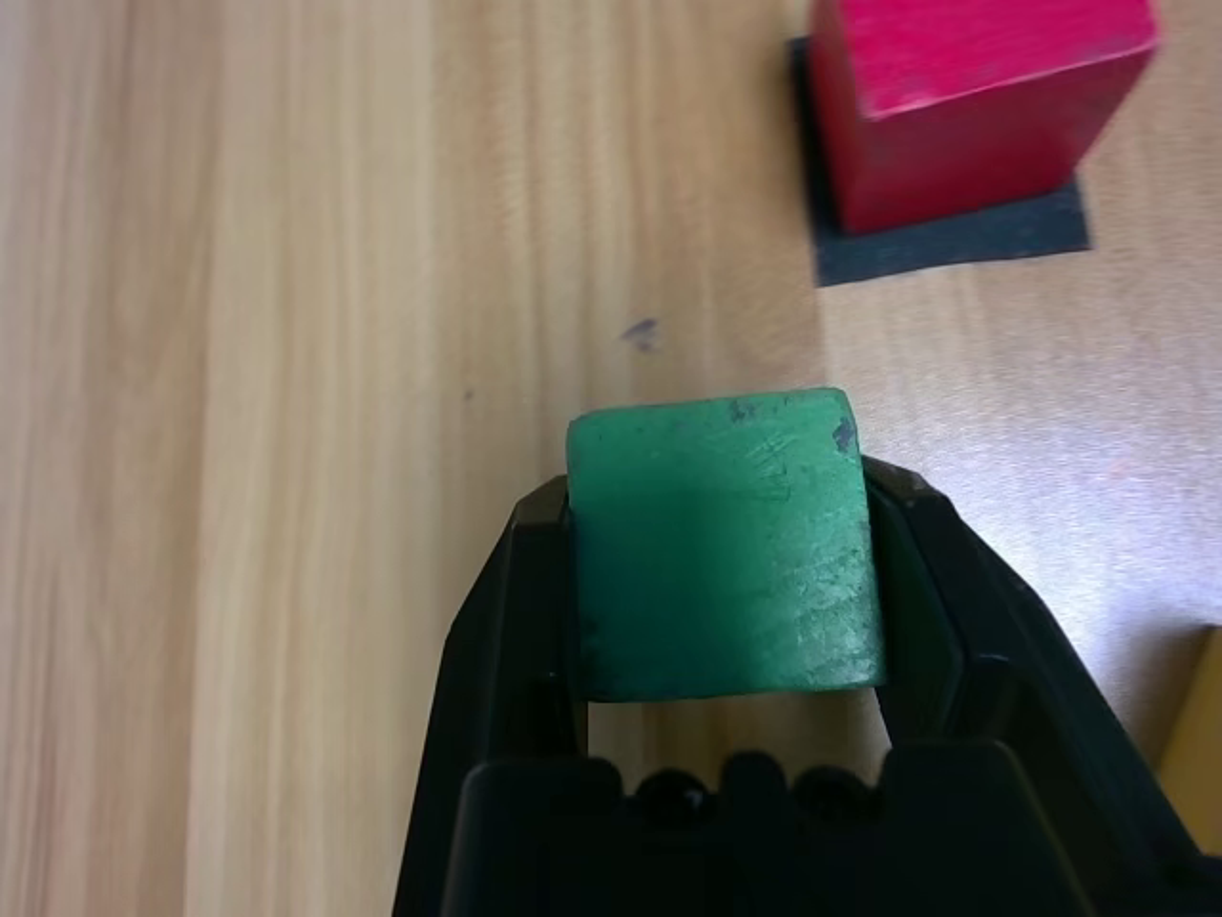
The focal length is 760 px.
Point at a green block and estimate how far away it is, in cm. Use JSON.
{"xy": [722, 520], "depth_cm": 10.8}
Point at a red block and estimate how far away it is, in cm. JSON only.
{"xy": [961, 106], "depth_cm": 11.9}
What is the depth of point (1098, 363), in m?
0.140
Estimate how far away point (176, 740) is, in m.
0.168
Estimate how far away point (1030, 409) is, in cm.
14.1
